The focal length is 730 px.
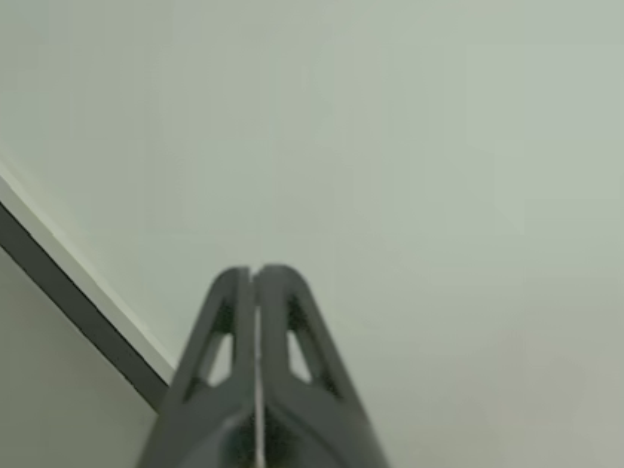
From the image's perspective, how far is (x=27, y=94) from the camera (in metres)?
0.66

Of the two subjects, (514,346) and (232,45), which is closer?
(232,45)

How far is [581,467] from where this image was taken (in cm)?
94.2

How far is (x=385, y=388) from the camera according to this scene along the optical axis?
868mm

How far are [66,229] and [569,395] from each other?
602 mm

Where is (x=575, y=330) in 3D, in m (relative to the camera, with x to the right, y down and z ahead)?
(0.284, 0.105, 0.813)

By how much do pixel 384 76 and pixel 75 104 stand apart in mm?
286

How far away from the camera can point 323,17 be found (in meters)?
0.62

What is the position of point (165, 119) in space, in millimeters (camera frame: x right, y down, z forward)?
(-137, -108, 671)

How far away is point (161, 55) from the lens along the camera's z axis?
63.4 cm

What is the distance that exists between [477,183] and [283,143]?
19.0 cm

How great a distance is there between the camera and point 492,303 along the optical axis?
0.79 meters

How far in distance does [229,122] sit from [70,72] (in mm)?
153

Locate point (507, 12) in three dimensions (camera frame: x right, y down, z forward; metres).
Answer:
(0.161, -0.184, 0.615)

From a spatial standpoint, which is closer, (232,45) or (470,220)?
(232,45)

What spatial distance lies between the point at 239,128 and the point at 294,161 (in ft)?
0.20

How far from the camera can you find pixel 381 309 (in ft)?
2.63

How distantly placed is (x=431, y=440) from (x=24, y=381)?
498 millimetres

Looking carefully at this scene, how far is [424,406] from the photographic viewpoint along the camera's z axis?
886 mm

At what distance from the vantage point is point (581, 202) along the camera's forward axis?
720mm
